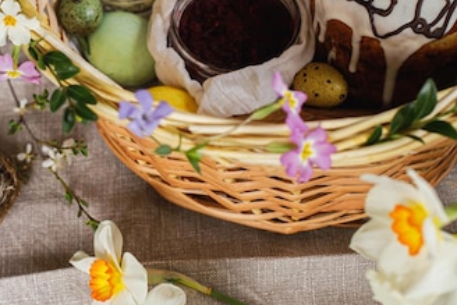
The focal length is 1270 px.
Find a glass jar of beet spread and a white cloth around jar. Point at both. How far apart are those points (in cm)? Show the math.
Glass jar of beet spread: pixel (231, 22), depth ≈ 73.1 cm
White cloth around jar: pixel (241, 80), depth ≈ 68.5 cm
Gap in the image plane ≈ 3.2 cm
Depth gap = 73.1 - 68.5 = 4.6 cm
Total distance = √(gap in the image plane² + depth gap²) = √(3.2² + 4.6²) = 5.6 cm
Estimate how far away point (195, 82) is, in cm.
70.0
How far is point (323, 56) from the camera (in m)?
0.720
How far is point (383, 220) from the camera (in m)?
0.562
